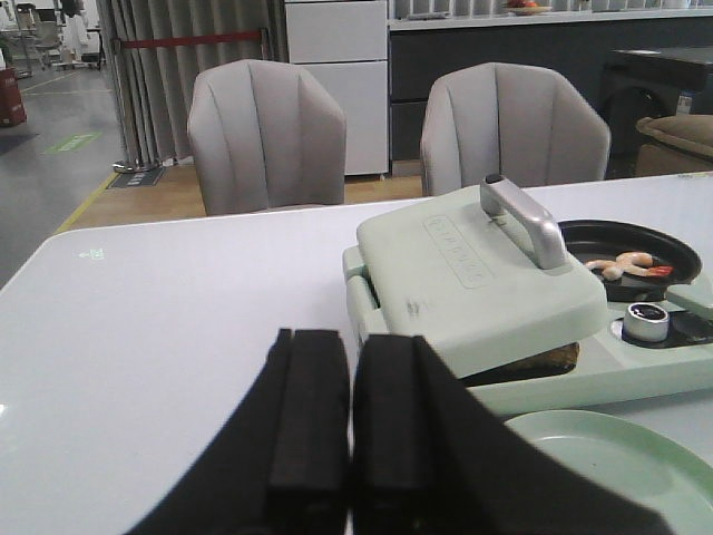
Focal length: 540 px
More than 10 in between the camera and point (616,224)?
yes
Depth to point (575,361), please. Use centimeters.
about 43.3 cm
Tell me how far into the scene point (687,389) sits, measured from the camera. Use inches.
about 17.8 in
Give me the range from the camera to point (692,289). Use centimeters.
about 46.8 cm
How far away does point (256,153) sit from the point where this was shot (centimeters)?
about 175.0 cm
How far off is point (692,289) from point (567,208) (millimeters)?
about 458 mm
